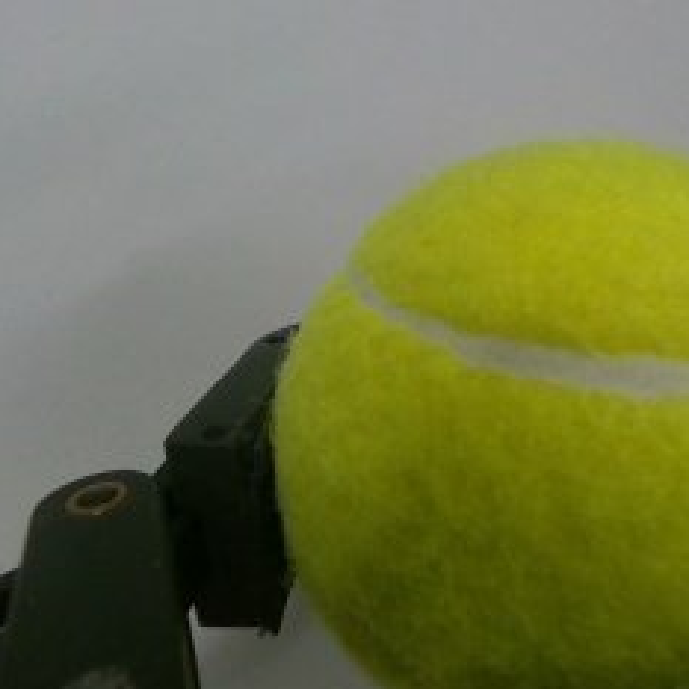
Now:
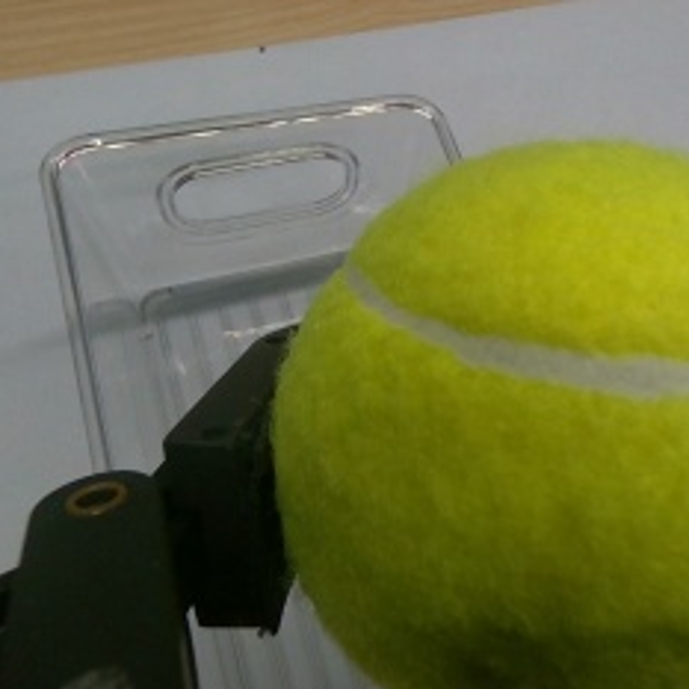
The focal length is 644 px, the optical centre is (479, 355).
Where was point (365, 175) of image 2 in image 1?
out of view
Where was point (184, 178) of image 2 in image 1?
out of view
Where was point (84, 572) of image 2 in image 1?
on the gripper
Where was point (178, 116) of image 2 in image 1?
out of view
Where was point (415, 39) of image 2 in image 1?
out of view
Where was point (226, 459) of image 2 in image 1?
on the gripper
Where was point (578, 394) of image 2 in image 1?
moved
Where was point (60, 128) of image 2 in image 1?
out of view
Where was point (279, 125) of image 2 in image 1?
out of view
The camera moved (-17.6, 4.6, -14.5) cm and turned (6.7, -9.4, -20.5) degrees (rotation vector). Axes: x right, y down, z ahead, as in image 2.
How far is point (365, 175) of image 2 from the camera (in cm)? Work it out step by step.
In image 1: out of view, so can't triangulate
Estimated depth ~ 20.4 cm
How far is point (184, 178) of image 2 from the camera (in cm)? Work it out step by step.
In image 1: out of view, so can't triangulate
Estimated depth ~ 17.5 cm
